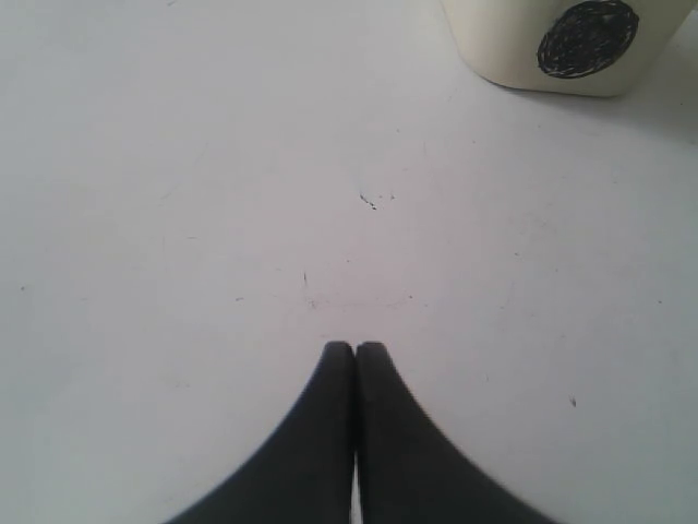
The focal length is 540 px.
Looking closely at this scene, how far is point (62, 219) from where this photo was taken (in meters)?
0.300

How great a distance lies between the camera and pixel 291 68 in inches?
17.07

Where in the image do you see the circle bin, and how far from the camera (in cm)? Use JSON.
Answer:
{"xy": [568, 44], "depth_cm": 42.9}

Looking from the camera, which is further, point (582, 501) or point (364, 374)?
point (582, 501)

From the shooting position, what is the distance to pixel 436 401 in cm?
26.1

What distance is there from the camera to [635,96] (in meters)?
0.481

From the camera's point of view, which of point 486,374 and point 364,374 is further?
point 486,374

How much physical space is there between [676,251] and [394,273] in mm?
201

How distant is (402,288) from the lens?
0.308 m

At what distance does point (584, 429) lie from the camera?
264 millimetres

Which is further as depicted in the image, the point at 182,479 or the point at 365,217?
the point at 365,217

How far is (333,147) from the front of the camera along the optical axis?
38.0cm

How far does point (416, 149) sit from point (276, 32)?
0.171m

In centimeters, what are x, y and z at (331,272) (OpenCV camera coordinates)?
(-0.9, 2.0, 30.7)

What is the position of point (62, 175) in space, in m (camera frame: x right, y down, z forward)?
(-0.169, -0.037, 0.322)

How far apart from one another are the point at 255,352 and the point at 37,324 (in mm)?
101

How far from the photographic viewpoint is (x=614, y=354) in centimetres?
30.1

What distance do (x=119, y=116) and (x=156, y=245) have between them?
0.120 metres
